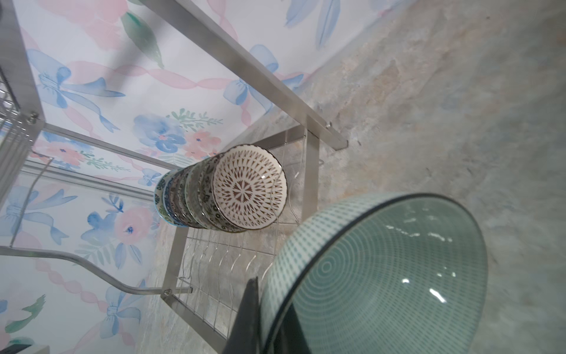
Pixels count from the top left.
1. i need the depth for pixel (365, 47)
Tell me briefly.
Seen from the camera, pixel (365, 47) lies at a depth of 310 mm.
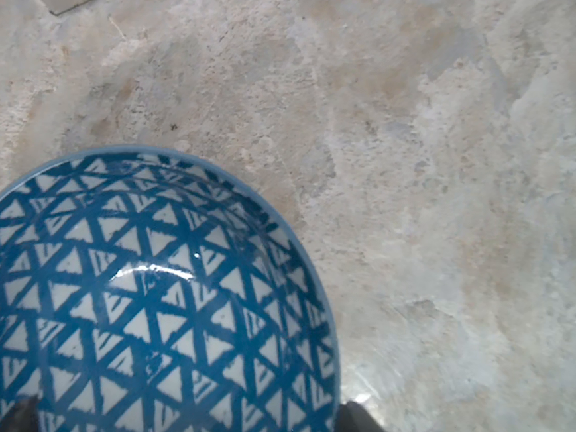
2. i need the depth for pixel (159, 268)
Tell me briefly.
Seen from the camera, pixel (159, 268) lies at a depth of 164 mm.
